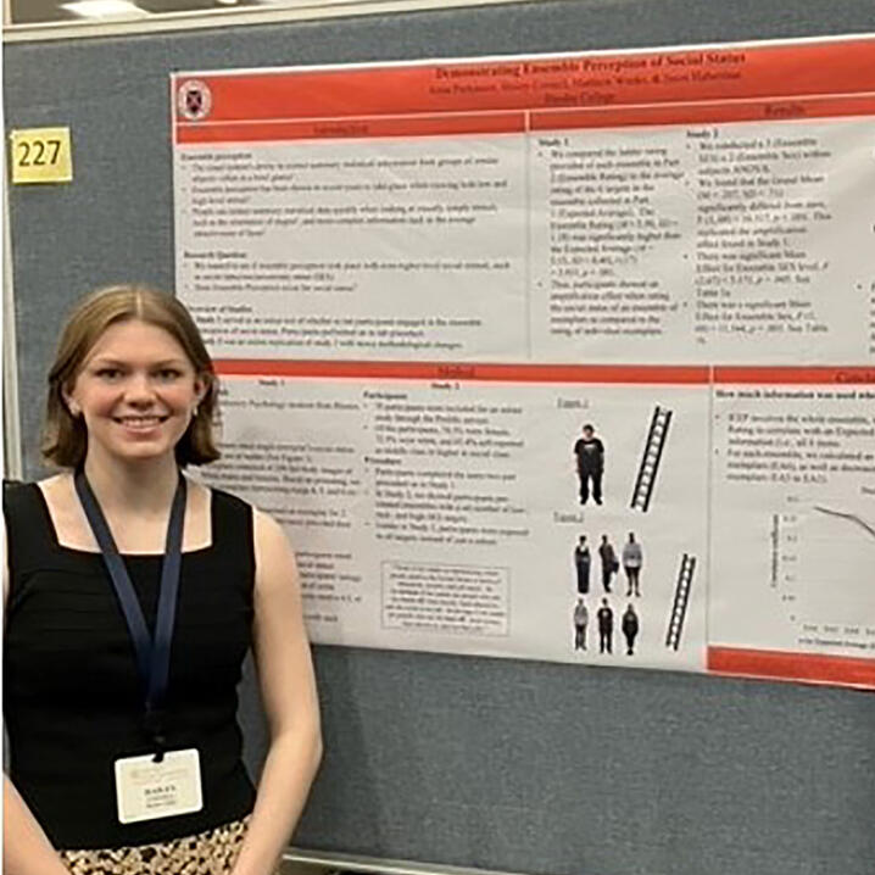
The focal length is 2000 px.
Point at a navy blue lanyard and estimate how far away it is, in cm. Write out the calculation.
Pixel: (132, 607)
Edge pixels: (79, 469), (161, 754)
Size in pixels = sqrt((161 - 79)**2 + (754 - 469)**2) = 297 px
Actual size ~ 36.8 cm
Distance = focal length * actual size / size in pixels = 2000 * 36.8 / 297 = 247.8 cm
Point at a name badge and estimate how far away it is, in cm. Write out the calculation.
Pixel: (157, 786)
Edge pixels: (117, 795), (199, 776)
Size in pixels = sqrt((199 - 117)**2 + (795 - 776)**2) = 84 px
Actual size ~ 10.4 cm
Distance = focal length * actual size / size in pixels = 2000 * 10.4 / 84 = 247.6 cm
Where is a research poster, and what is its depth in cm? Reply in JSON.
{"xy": [631, 333], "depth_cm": 256.7}
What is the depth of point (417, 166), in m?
2.641
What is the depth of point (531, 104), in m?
2.584
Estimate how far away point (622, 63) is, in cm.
254.3
